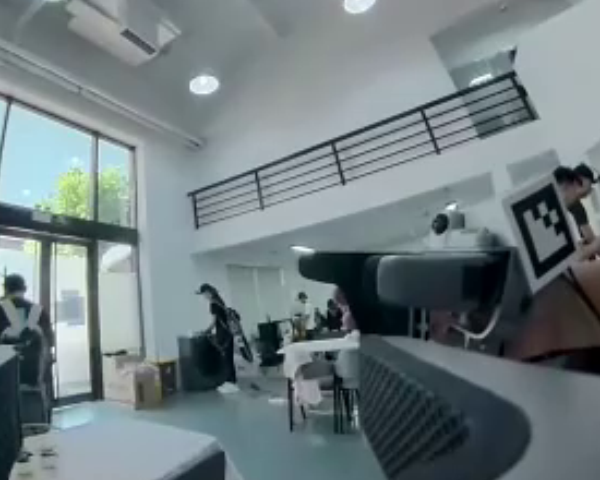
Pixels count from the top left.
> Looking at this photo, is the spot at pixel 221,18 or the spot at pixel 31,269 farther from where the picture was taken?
the spot at pixel 221,18
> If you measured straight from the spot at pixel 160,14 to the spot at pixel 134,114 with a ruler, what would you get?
~2.01 m
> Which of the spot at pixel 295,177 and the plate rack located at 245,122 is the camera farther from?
No plate rack in view, so I can't say.
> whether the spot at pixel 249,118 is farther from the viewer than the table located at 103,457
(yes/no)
yes
